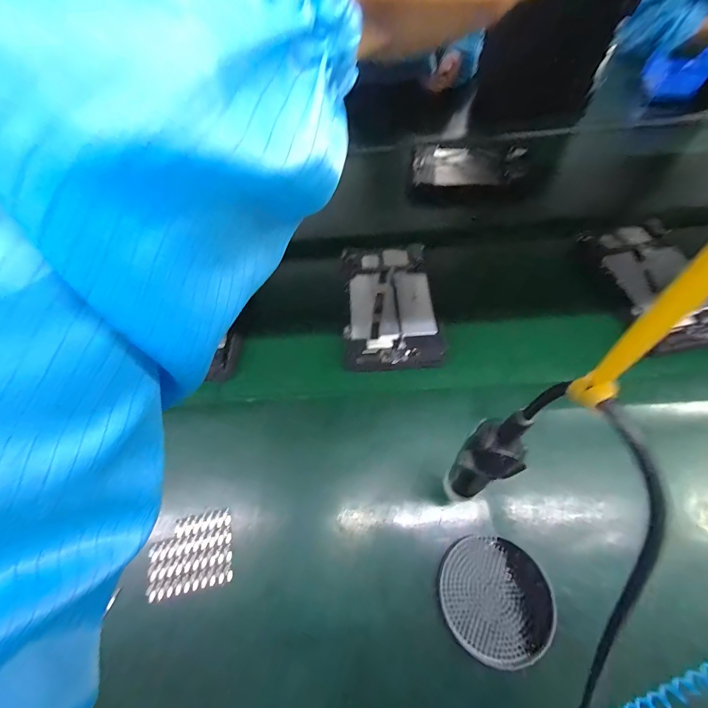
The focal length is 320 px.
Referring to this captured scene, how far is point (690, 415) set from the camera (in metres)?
0.386

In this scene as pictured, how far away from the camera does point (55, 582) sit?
0.110m

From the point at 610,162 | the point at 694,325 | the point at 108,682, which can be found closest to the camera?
the point at 108,682

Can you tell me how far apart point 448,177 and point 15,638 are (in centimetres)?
78.6

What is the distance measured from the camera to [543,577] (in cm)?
34.6

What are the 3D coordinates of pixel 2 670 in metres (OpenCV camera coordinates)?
(-0.106, 0.095, 0.098)

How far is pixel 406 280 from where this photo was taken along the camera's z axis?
547 mm

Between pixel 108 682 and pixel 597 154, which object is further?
pixel 597 154

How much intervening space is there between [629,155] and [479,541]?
0.975 metres

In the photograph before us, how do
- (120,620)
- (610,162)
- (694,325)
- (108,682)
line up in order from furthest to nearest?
(610,162) > (694,325) > (120,620) > (108,682)

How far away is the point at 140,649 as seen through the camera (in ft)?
1.136

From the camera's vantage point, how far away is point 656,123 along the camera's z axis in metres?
0.751

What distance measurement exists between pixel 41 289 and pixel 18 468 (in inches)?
1.96

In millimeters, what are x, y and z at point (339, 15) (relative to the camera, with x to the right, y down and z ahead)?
(-4, -89, 85)

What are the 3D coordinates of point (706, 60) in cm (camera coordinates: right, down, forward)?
(75.0, -62.6, 69.2)

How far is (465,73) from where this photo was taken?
817mm

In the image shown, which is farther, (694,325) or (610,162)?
(610,162)

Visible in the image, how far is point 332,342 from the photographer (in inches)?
19.75

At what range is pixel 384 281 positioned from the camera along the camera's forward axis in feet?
1.801

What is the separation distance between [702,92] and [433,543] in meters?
1.064

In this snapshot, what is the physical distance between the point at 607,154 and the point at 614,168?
41 mm

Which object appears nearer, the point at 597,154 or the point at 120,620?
the point at 120,620
